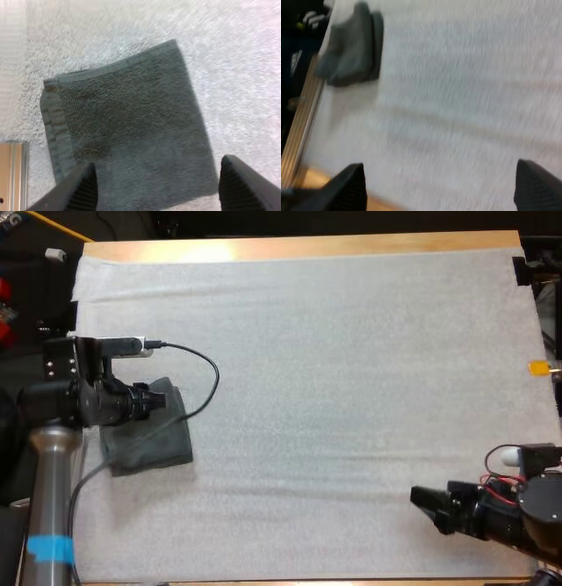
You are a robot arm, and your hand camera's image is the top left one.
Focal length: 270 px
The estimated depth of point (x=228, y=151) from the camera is 287 millimeters.
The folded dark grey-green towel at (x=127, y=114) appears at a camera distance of 256 millimeters.
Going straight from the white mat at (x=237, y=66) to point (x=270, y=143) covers 89 millimeters.
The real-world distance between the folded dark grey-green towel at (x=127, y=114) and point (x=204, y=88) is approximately 91 millimeters.
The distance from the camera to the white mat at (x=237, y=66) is 288 millimeters.
